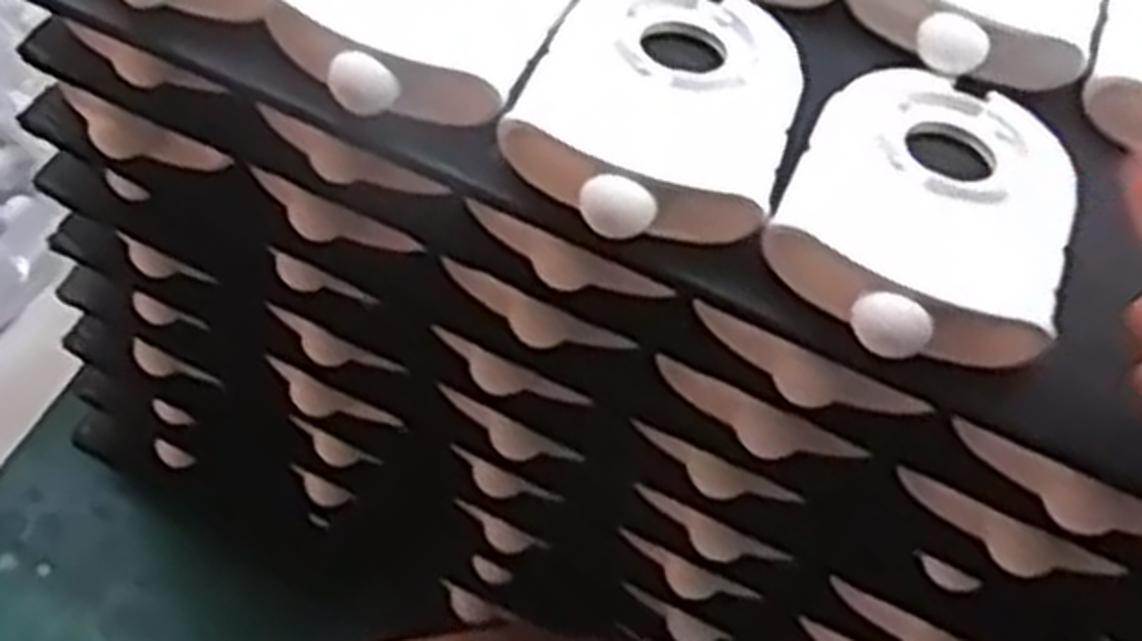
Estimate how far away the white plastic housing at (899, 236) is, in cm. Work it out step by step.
Edges: (764, 228), (1073, 228)
Real span ≈ 6.7 cm
Apparent span = 1073 - 764 = 309 px
Focal length ≈ 1380 px
Depth = focal length · real span / apparent span = 1380 · 6.7 / 309 = 29.9 cm
